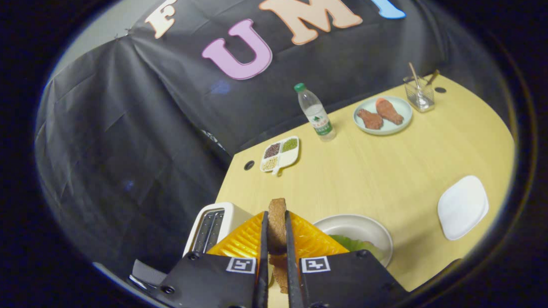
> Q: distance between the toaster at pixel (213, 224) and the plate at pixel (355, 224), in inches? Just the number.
11.0
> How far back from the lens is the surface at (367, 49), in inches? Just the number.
19.3
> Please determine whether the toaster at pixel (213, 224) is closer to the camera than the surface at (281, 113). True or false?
True
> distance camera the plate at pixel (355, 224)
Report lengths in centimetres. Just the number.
27.1
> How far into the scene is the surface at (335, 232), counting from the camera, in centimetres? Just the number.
28.5
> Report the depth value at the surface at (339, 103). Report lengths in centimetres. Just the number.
72.3
